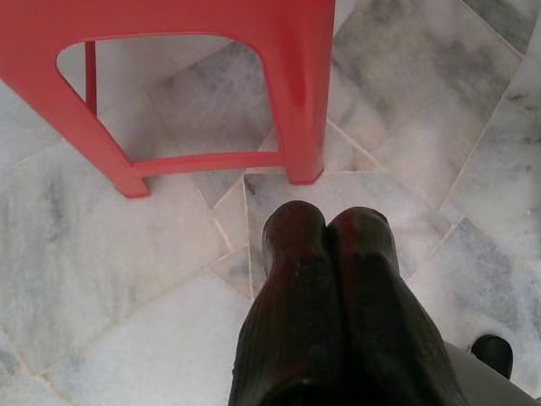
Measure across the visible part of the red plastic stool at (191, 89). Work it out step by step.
Actual size ≈ 27.0 cm
Edge pixels: (14, 89), (327, 89)
Apparent size = 327 - 14 = 313 px
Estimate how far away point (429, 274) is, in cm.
65.5
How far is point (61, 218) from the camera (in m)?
0.642
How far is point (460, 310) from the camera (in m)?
0.649
